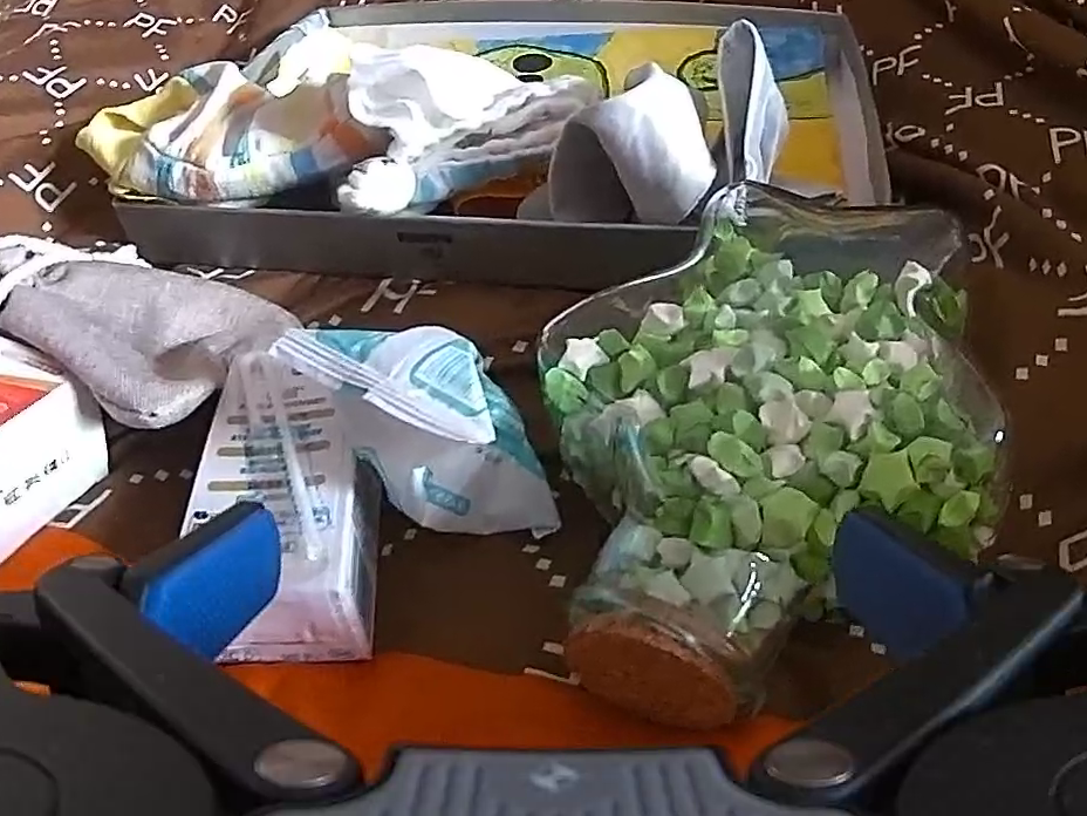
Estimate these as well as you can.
The grey tray @ [412, 245] doesn't move, so does the blue-white packet have to travel farther from the camera or closer to the camera to get to it?
A) closer B) farther

B

If the blue-white packet were slid to the grey tray @ [412, 245], which way would it move in the image, down or up?
A) up B) down

A

